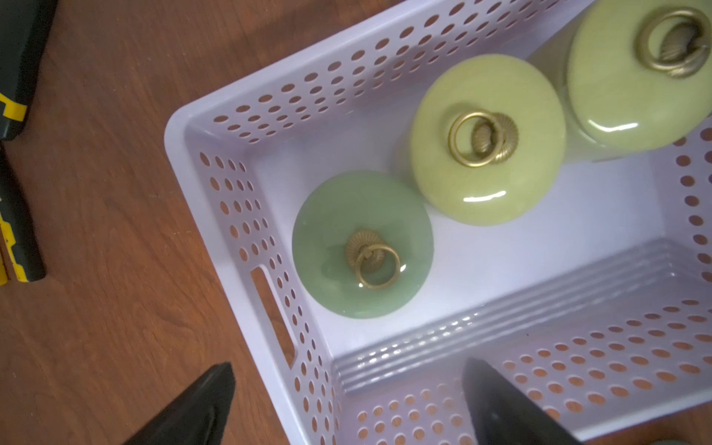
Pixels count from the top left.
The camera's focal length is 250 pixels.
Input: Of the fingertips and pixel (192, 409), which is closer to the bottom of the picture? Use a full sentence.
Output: Pixel (192, 409) is nearer the bottom of the picture than the fingertips.
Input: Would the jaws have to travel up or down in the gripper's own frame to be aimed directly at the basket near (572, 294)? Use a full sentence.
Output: In the tool frame, pointing straight at the basket near (572, 294) requires the gripper to move down.
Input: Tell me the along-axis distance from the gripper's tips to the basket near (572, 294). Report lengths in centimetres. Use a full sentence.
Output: The fingertips would draw level with the basket after a forward move of 11.1 centimetres.
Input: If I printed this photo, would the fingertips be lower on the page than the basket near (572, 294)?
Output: Yes.
